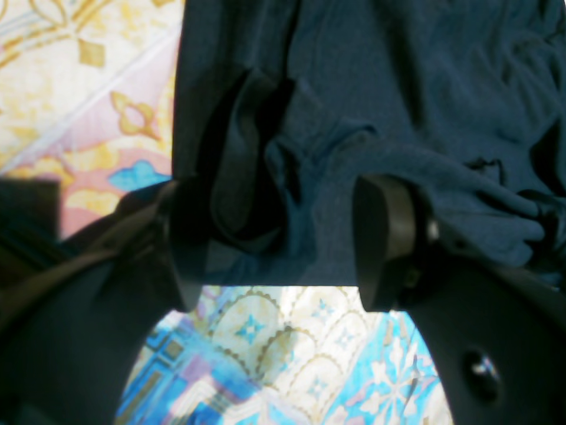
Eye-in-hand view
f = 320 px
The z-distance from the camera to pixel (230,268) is 13.9 centimeters.
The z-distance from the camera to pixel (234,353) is 14.1 centimeters.
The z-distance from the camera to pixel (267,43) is 14.5 centimeters.
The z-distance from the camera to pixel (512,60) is 24.4 centimeters.
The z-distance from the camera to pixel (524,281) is 6.0 centimeters.
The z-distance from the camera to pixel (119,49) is 11.4 centimeters.
